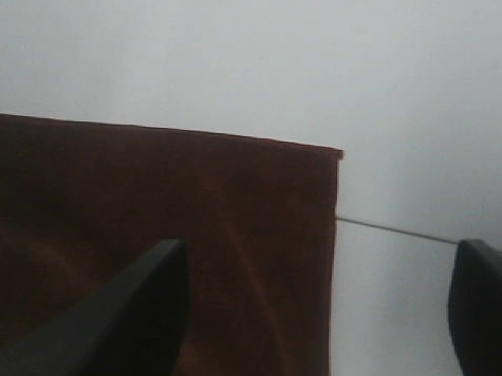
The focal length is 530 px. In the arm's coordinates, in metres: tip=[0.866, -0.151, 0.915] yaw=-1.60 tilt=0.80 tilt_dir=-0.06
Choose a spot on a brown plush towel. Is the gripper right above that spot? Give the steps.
Brown plush towel: pixel (79, 196)
Where the gripper would land: (302, 340)
Offset right in the picture ~ -0.120 m
Offset up in the picture ~ 0.073 m
Picture right, in the arm's axes = (cos(yaw), sin(yaw)) = (cos(-1.60), sin(-1.60)) = (-0.029, -1.000)
Picture up, in the arm's axes = (-sin(yaw), cos(yaw)) = (1.000, -0.029)
Move = offset right * picture right + offset up * picture up = -0.120 * (-0.029, -1.000) + 0.073 * (1.000, -0.029) = (0.076, 0.118) m
New position = tip + move = (0.866, -0.151) + (0.076, 0.118) = (0.942, -0.033) m
Distance to move = sqrt(0.076**2 + 0.118**2) = 0.140 m
Lined up (within 0.02 m)? 0.140 >= 0.02, so no
